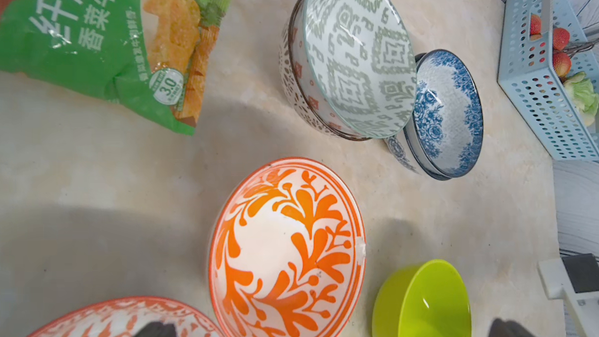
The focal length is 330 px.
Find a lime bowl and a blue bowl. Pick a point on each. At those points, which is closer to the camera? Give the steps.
Lime bowl: at (420, 308), depth ≈ 32.7 cm
Blue bowl: at (447, 113), depth ≈ 36.2 cm
Compare the depths: 32.7 < 36.2
Answer: lime bowl
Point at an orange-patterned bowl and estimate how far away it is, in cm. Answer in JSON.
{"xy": [288, 243], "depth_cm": 24.9}
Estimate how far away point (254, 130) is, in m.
0.26
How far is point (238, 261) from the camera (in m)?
0.22
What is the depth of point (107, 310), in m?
0.15
